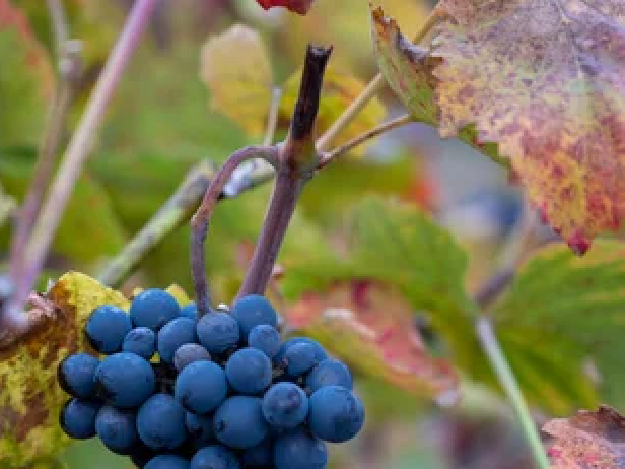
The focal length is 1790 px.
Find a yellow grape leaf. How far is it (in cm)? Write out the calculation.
Pixel: (240, 78)
Endpoints: (228, 29), (254, 137)
Apparent size = √((254 − 228)² + (137 − 29)²) = 111 px
True size ≈ 4.0 cm
Distance from the camera = focal length × true size / apparent size = 1790 × 4.0 / 111 = 64.5 cm
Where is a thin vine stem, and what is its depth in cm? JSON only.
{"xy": [88, 126], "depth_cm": 59.3}
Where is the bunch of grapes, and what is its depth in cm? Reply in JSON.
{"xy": [201, 461], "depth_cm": 50.5}
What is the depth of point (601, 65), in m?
0.526
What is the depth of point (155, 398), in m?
0.510
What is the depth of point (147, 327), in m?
0.525
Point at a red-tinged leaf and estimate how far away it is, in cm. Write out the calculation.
Pixel: (376, 336)
Endpoints: (307, 293), (457, 390)
Apparent size = √((457 − 307)² + (390 − 293)²) = 179 px
True size ≈ 6.9 cm
Distance from the camera = focal length × true size / apparent size = 1790 × 6.9 / 179 = 69.0 cm
